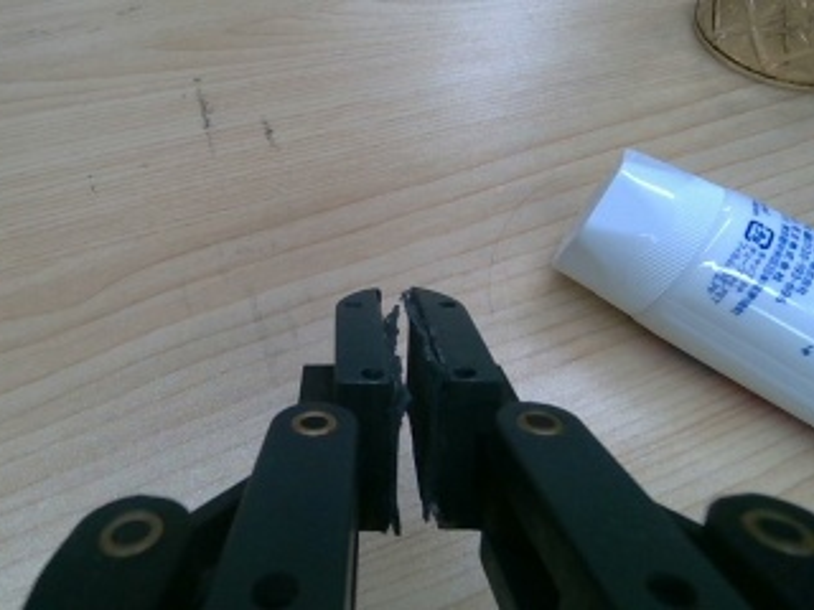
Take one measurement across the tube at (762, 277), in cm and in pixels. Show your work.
Real size: about 3.8 cm
Endpoints: (712, 364), (795, 221)
Apparent size = sqrt((795 - 712)^2 + (364 - 221)^2) = 165 px
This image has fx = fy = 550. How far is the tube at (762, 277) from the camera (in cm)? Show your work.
Distance = focal length * real size / apparent size = 550 * 3.8 / 165 = 12.7 cm
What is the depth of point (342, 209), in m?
0.180
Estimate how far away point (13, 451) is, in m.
0.144
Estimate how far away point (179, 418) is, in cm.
14.7
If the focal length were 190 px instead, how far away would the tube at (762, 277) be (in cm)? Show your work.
Distance = focal length * real size / apparent size = 190 * 3.8 / 165 = 4.4 cm
